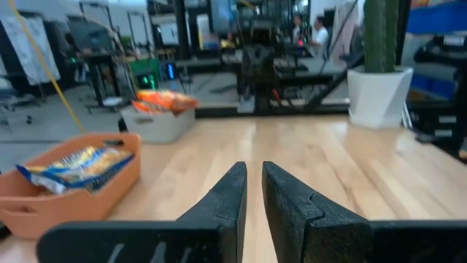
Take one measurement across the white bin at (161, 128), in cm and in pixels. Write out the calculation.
Real size: about 17.5 cm
Edge pixels: (126, 123), (191, 126)
Size in the image = sqrt((191 - 126)^2 + (126 - 123)^2) = 65 px
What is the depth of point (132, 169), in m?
0.413
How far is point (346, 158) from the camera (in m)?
0.474
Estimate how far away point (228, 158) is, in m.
0.509
